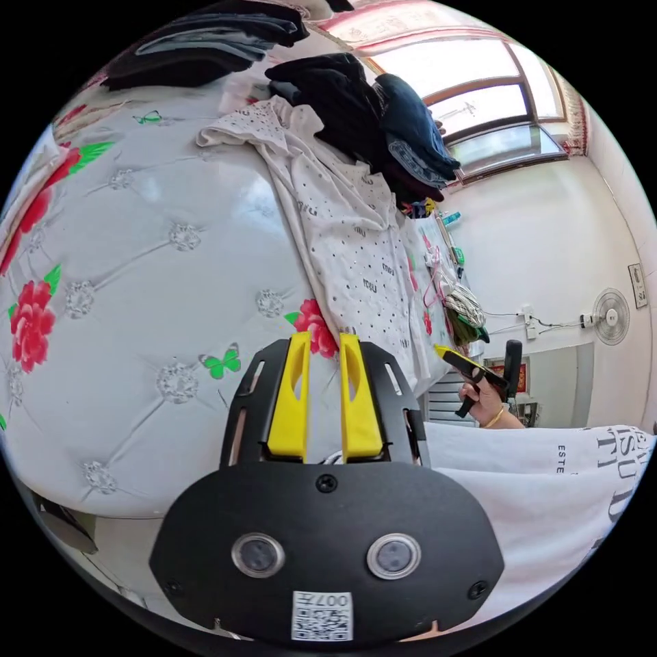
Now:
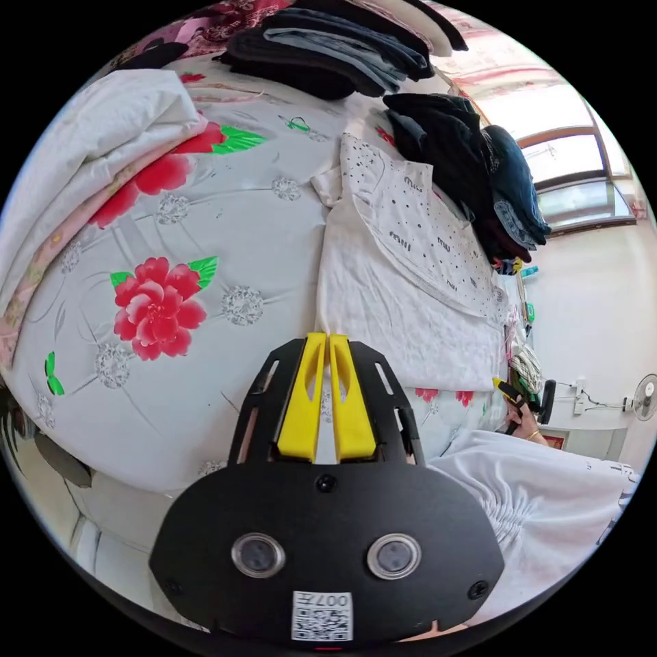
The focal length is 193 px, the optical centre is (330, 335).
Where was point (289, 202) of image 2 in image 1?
[122, 190]
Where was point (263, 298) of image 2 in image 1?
[94, 286]
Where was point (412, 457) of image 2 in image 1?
on the gripper
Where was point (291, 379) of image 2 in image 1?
moved
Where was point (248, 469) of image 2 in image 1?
on the gripper
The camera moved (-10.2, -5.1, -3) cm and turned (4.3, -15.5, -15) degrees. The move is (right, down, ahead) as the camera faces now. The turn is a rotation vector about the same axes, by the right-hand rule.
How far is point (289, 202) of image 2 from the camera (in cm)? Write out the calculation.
Match in image 1: (122, 190)
Lens distortion: too large to triangulate
Estimated depth ~ 18.9 cm
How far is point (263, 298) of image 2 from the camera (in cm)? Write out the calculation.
Match in image 1: (94, 286)
Lens distortion: too large to triangulate
Estimated depth ~ 17.2 cm
